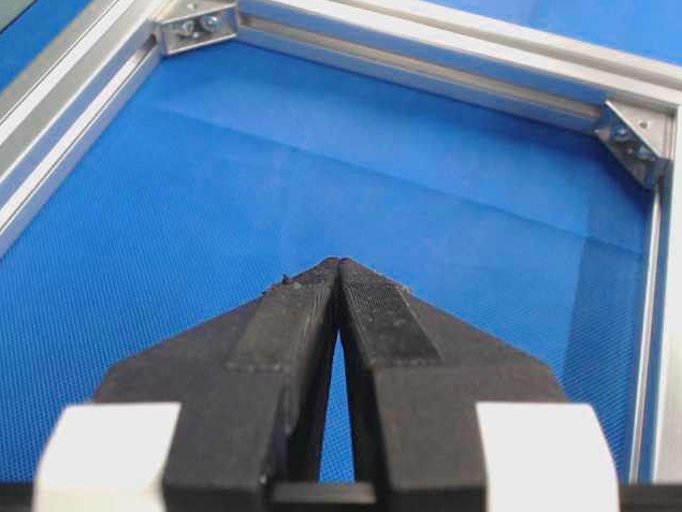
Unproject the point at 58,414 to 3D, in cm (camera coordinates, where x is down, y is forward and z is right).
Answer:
(5.2, 22.0, -9.2)

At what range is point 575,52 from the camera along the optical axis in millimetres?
312

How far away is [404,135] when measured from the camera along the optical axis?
0.311 meters

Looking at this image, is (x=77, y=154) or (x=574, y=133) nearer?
(x=77, y=154)

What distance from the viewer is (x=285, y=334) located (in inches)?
3.73

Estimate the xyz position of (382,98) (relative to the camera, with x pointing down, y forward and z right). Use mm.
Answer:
(-75, 326, 20)

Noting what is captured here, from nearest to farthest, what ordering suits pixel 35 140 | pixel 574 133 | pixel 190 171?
pixel 35 140 → pixel 190 171 → pixel 574 133

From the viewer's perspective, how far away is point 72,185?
28.0 cm

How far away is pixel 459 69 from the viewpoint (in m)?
0.324

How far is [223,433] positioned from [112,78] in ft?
0.895

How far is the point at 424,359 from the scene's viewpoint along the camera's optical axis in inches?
3.26

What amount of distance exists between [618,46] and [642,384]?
20.7cm

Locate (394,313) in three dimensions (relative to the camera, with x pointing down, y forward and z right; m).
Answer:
(0.009, 0.106, 0.008)

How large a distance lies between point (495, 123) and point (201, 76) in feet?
0.465

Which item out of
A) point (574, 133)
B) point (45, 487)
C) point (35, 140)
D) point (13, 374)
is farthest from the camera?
point (574, 133)

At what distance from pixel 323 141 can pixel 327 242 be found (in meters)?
0.058

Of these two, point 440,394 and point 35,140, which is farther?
point 35,140

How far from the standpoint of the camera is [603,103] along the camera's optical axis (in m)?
0.308

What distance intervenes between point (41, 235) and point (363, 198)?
0.423 ft

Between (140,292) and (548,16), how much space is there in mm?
271

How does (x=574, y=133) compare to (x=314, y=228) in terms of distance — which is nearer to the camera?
(x=314, y=228)

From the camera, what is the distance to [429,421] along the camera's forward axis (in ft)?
0.230

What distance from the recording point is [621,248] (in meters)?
0.279
